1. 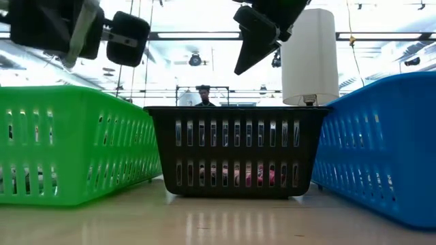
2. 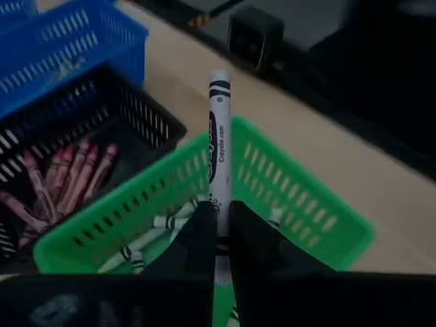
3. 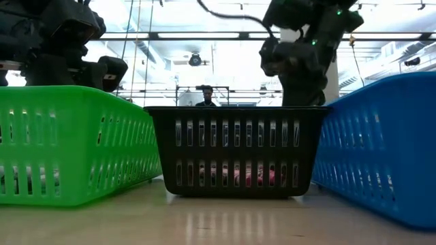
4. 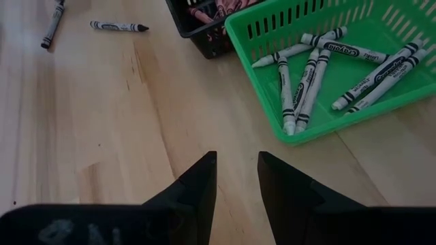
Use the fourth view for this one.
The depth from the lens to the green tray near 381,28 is 19.9 centimeters.
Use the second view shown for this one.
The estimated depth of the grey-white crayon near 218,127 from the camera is 10.7 centimeters.
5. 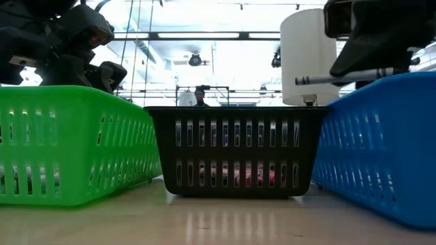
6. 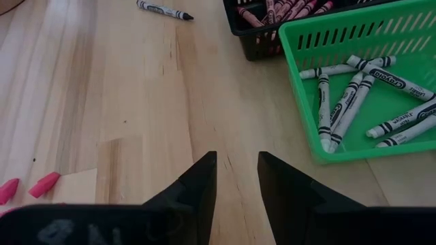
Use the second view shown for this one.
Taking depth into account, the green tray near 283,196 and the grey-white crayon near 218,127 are 11.1 centimeters apart.
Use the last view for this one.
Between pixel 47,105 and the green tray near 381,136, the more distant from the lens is pixel 47,105.
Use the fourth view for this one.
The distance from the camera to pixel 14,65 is 30.8 centimeters.
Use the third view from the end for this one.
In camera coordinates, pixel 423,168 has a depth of 15.4 centimeters.
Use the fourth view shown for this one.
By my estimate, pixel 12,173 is 23.2 centimeters from the camera.
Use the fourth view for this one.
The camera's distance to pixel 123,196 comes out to 19.4 centimeters.
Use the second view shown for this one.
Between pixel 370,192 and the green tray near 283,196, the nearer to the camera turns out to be the green tray near 283,196.
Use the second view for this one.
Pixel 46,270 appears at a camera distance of 14.7 centimeters.
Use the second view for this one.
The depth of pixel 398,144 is 26.1 centimeters.
